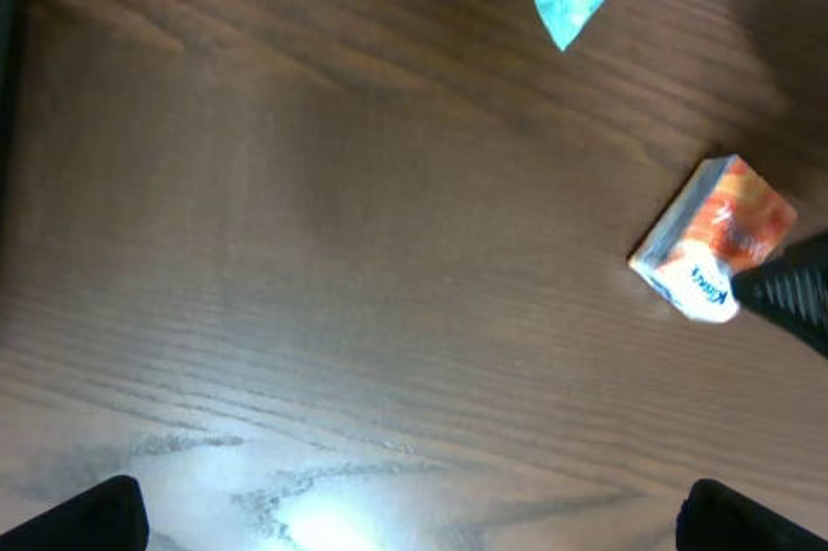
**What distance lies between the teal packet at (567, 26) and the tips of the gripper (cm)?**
26.7 cm

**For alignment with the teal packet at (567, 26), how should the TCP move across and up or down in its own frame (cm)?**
right 8.0 cm, up 7.8 cm

